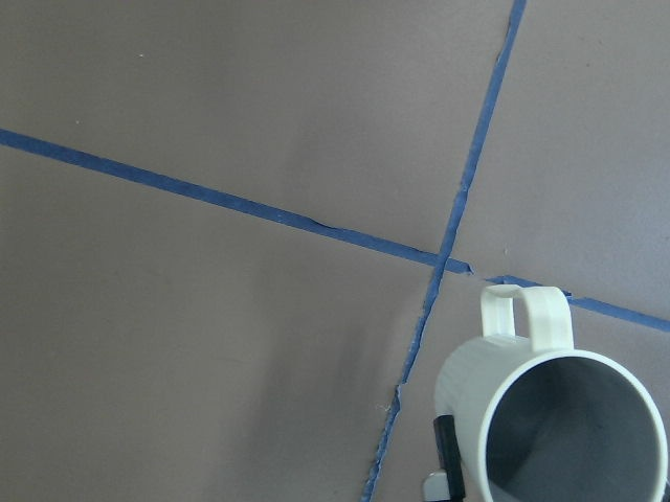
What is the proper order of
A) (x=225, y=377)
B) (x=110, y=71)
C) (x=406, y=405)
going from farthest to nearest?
(x=406, y=405) → (x=225, y=377) → (x=110, y=71)

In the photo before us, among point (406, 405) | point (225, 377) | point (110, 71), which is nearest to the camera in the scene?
point (110, 71)

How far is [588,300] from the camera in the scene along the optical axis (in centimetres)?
42.1

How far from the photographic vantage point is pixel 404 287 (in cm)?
38.5

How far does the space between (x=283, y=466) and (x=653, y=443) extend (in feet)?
0.864

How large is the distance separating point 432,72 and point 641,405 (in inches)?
10.34

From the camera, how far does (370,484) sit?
400mm

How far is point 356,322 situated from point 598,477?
0.192 m

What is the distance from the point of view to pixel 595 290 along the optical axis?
1.382 feet

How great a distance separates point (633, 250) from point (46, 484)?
504 millimetres

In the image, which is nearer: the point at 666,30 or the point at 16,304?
the point at 16,304

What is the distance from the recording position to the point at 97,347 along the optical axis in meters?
0.344

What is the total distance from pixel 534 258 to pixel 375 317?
144mm

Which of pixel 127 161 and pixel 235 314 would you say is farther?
pixel 235 314

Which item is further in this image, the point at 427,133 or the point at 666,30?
the point at 666,30

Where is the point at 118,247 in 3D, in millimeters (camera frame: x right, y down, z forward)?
(-151, -5, 338)

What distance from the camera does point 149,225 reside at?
34.1 centimetres

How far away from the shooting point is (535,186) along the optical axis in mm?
397

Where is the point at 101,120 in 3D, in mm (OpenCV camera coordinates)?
(-157, -89, 326)

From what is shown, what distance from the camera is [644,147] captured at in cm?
41.3

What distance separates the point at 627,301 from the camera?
42.9cm

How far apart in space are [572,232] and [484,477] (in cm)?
27.3

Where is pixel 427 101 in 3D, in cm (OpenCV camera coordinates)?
(7.0, -11.5, 37.0)
